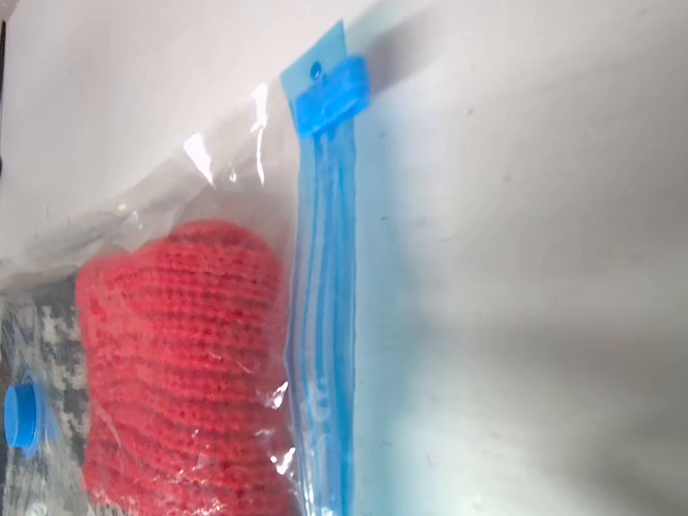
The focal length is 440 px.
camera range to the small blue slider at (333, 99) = 13.2cm
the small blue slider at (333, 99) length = 2.7cm
